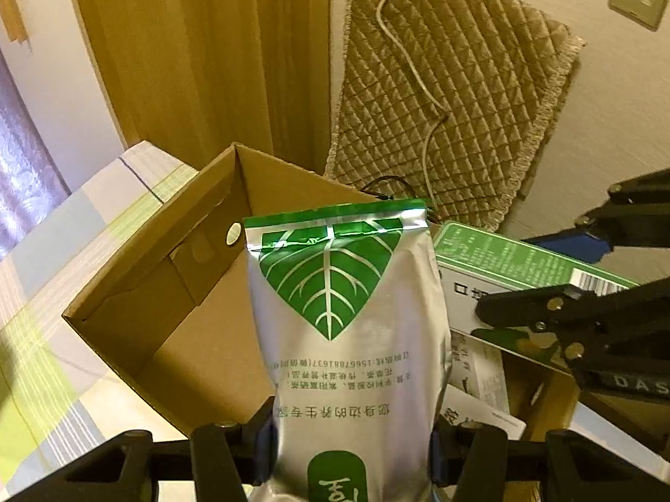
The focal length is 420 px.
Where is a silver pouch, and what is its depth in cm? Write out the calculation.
Pixel: (351, 316)
Edges: (266, 366), (450, 361)
Size in the image = √((450 - 266)² + (366 - 361)²) = 184 px
Real size ≈ 5.9 cm
Distance = focal length × real size / size in the image = 420 × 5.9 / 184 = 13.5 cm
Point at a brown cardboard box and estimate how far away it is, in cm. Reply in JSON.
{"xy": [166, 316], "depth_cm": 36.1}
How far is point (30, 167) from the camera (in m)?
0.99
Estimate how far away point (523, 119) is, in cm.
56.9
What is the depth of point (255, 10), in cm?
55.7
